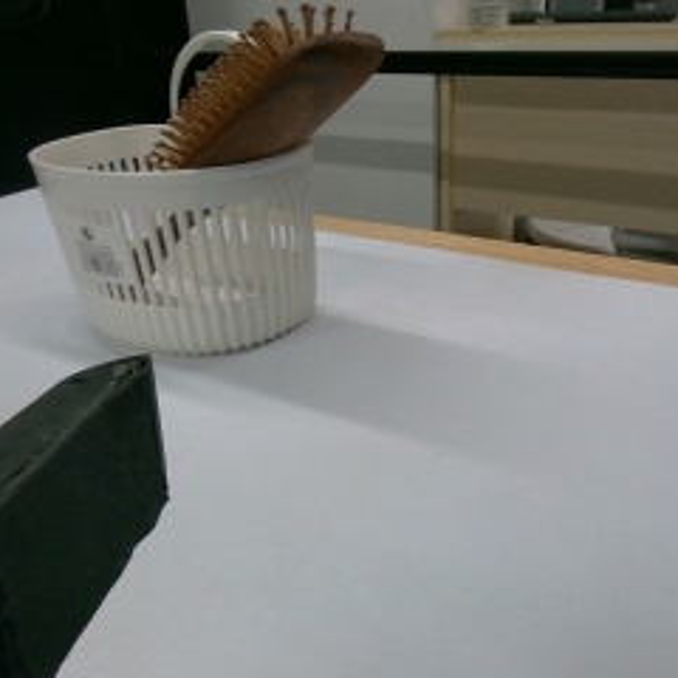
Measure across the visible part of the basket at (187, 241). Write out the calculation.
Real span ≈ 13.1 cm
Edges: (60, 238), (312, 238)
Span in the image = 312 − 60 = 252 px
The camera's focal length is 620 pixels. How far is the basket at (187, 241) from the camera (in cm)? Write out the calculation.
Distance from the camera = focal length × real span / span in the image = 620 × 13.1 / 252 = 32.2 cm
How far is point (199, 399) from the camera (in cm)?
29.6
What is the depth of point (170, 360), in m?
0.33
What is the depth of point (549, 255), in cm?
50.9
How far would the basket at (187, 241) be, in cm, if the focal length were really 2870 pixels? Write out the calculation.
Distance from the camera = focal length × real span / span in the image = 2870 × 13.1 / 252 = 149.2 cm
